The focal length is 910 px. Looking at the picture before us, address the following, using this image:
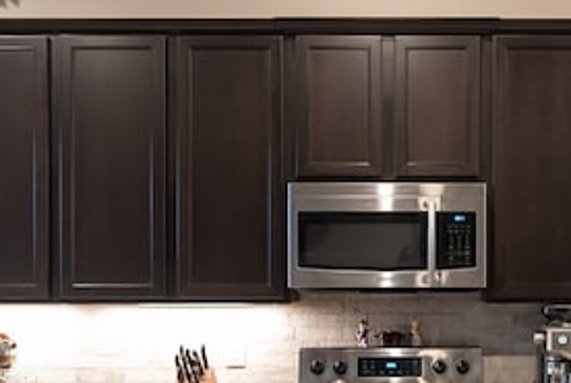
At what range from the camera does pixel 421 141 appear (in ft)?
11.4

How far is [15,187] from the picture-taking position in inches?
145

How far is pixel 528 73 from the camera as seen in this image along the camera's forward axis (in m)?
3.45

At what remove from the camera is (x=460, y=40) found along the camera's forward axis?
350cm

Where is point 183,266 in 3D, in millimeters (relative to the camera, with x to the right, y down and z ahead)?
(-386, 289, 3578)

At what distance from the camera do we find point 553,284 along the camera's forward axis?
3382mm

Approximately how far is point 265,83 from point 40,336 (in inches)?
56.1

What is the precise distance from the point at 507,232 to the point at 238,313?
3.85 feet

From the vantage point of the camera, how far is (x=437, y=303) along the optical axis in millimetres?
3726

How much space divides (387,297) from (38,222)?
54.9 inches

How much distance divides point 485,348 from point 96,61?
1908 mm

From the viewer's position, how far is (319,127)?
11.6ft

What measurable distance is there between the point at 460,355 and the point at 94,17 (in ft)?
6.80

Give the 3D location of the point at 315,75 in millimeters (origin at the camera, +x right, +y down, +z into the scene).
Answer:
(121, -440, 3559)

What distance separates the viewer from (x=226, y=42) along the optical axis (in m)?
3.62

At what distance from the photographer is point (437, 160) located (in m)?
3.47

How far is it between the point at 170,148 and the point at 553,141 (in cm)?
147

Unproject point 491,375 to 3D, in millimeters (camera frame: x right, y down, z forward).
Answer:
(846, 759, 3650)
